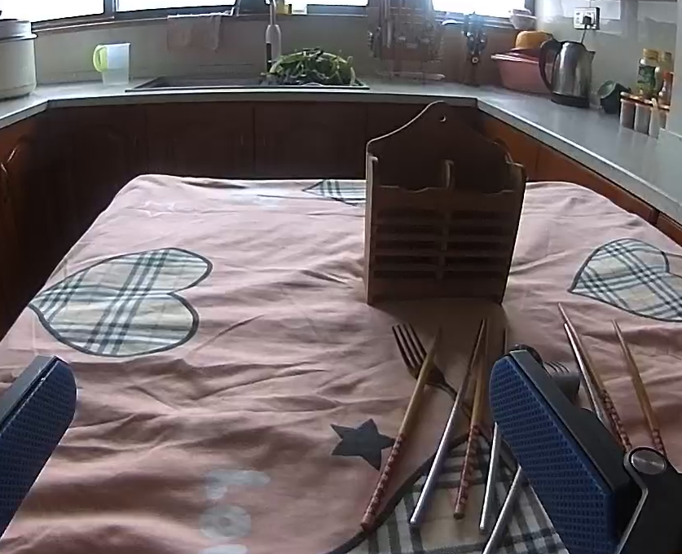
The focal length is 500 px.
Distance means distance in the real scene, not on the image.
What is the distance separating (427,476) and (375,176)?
0.26m

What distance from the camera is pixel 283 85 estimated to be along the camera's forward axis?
162.5 cm

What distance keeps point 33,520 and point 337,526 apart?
175mm

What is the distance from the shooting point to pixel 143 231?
0.59m

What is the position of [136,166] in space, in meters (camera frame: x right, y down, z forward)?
(-0.669, -0.355, 1.527)

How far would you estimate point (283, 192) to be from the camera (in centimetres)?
75.3

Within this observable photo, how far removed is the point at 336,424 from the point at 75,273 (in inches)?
13.23

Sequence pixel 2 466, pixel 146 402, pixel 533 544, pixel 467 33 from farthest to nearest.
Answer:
pixel 467 33, pixel 146 402, pixel 533 544, pixel 2 466

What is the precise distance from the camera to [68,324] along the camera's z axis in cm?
40.0

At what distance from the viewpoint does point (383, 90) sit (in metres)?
1.54

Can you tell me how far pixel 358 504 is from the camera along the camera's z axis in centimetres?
27.8

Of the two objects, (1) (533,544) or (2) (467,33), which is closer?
(1) (533,544)

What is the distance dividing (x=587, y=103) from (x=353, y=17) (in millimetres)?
988

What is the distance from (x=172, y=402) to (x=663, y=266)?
22.91 inches

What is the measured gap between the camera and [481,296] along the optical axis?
494 millimetres

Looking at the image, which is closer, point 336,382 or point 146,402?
point 146,402

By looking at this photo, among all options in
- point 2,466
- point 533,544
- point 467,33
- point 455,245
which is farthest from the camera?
point 467,33

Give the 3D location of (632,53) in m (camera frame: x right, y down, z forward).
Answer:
(1.020, -0.706, 1.379)

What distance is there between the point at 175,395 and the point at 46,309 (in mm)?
188

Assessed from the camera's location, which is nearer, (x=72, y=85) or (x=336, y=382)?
(x=336, y=382)

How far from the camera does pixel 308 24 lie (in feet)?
6.04

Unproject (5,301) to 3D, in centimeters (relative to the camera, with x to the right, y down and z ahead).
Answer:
(-97.2, 10.2, 124.0)

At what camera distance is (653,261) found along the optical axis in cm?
56.0
